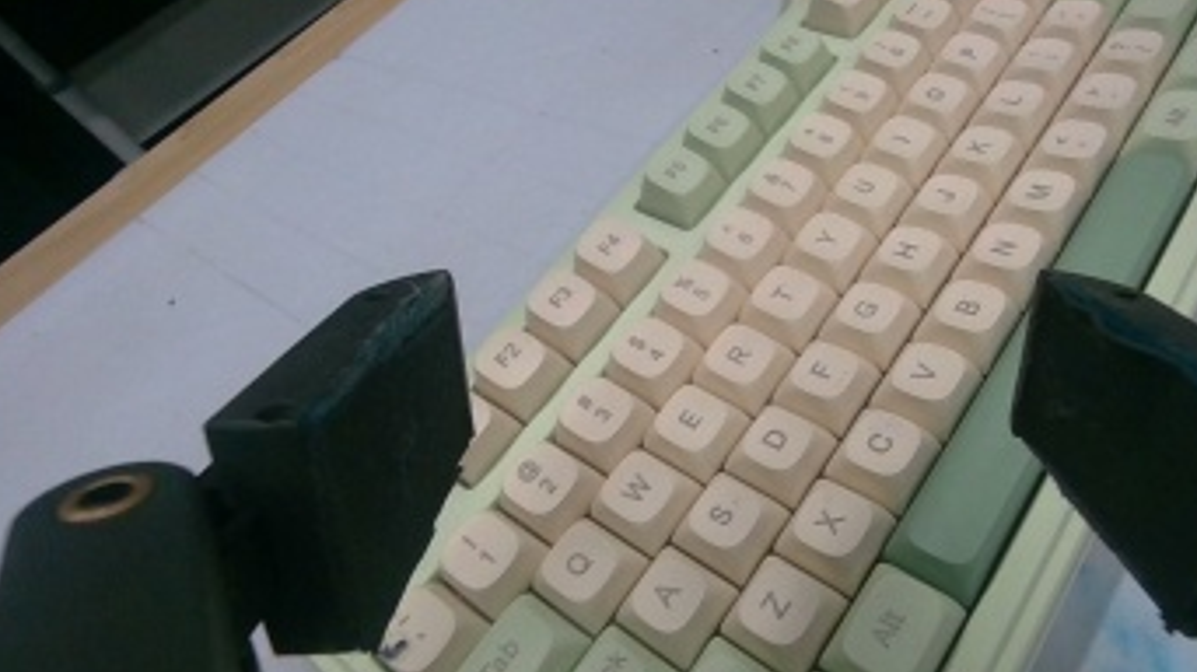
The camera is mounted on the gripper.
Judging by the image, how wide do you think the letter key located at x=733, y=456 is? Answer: About 0.6 in.
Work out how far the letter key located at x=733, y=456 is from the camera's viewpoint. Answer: About 6.3 in.
